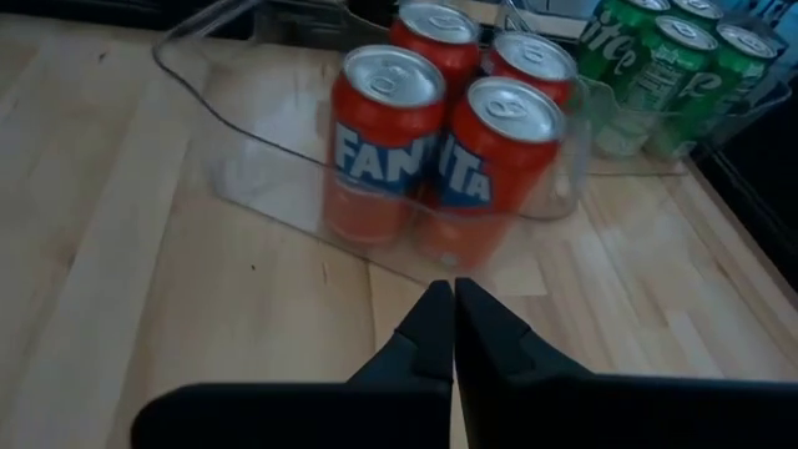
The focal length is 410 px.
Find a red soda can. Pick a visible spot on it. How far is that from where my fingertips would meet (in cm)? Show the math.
Where the fingertips would meet: at (443, 297), depth ~ 10.9 cm
Red soda can: at (389, 89), depth ~ 21.2 cm
Forward = object depth - fingertip depth = 21.2 - 10.9 = 10.3 cm
Right of the fingertips ~ -1.8 cm
Down from the fingertips ~ -9.1 cm
Total distance = sqrt(forward**2 + right**2 + down**2) = sqrt(10.3**2 + (-1.8)**2 + (-9.1)**2) = 13.9 cm
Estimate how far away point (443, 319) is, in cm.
7.9
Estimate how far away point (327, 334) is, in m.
0.26
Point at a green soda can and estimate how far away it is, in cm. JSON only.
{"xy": [718, 86], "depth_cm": 37.0}
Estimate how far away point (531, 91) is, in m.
0.23
